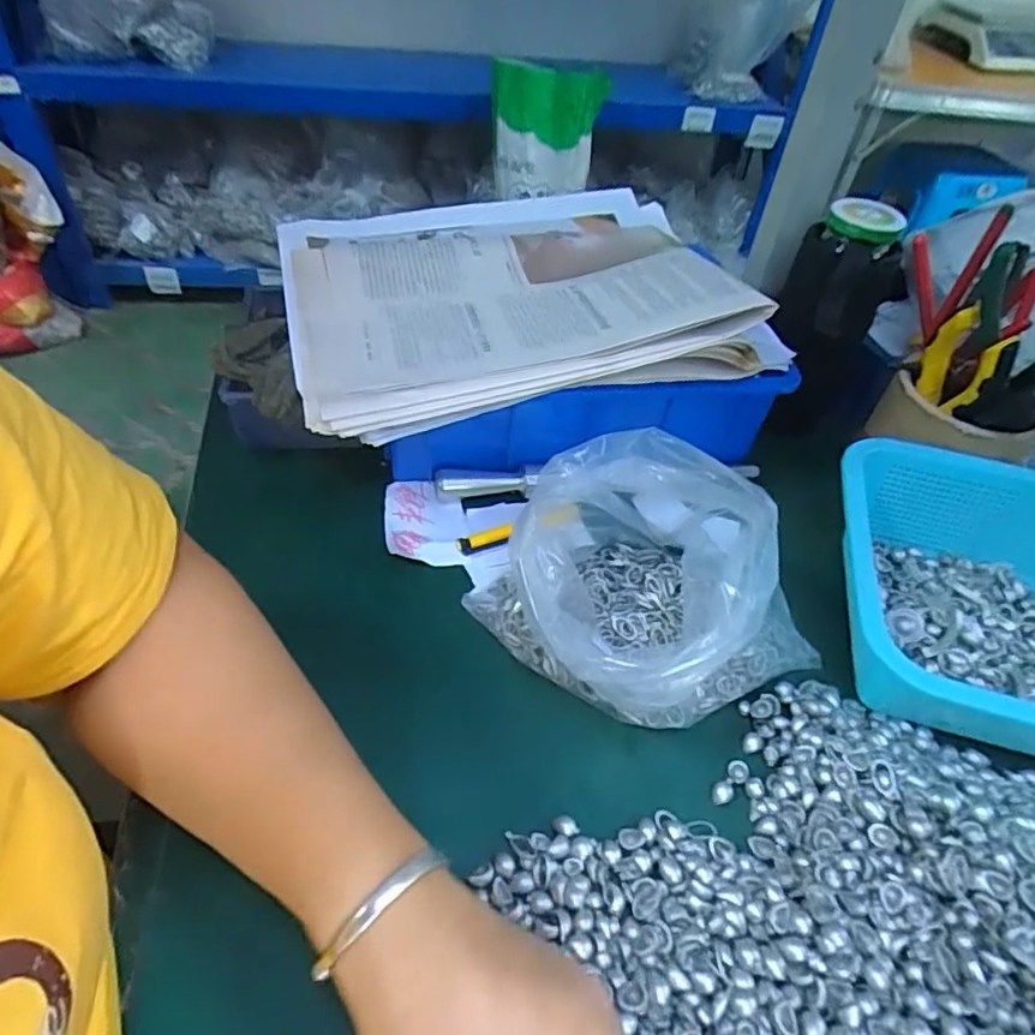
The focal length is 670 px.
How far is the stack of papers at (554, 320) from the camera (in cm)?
47.9
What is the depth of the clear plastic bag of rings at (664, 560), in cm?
37.4
